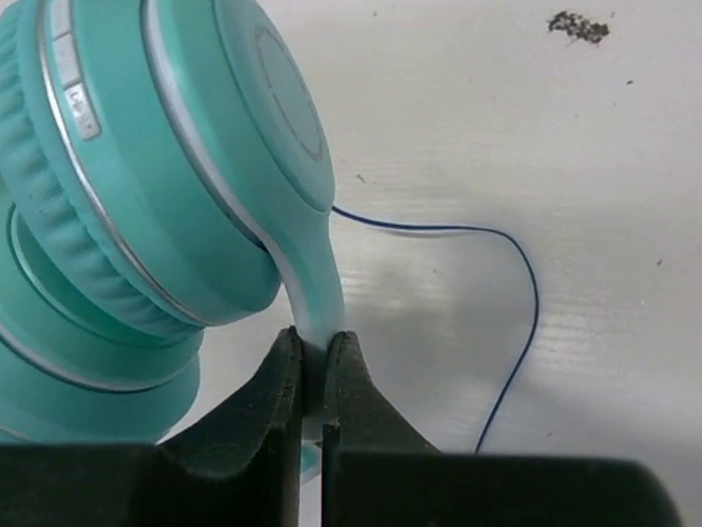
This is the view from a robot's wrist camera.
Please tell me the depth of the point at (328, 187) as seen from the camera. I need it in inches. Tell me briefly. Answer: Looks like 5.5 inches.
Measure how much further back the point at (295, 19) is relative to the point at (52, 388). I need it in inches. Tell me briefly. Answer: About 9.2 inches further away.
What's the depth of the point at (482, 389) in this frame? I need it in inches. Tell me briefly. Answer: 10.7 inches from the camera.
